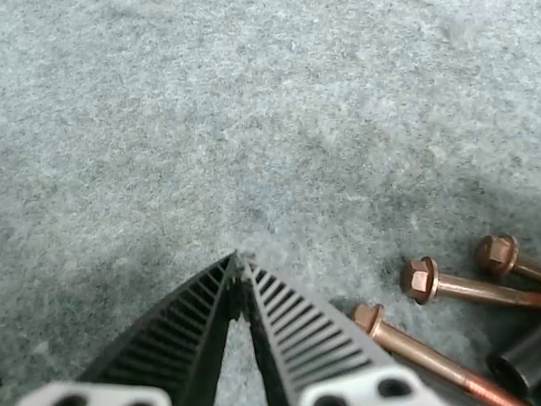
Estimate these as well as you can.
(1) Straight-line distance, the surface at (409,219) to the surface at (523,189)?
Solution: 60 mm
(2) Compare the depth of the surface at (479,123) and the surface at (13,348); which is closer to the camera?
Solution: the surface at (13,348)
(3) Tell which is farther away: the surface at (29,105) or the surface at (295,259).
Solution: the surface at (29,105)
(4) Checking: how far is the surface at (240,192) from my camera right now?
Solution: 196 mm
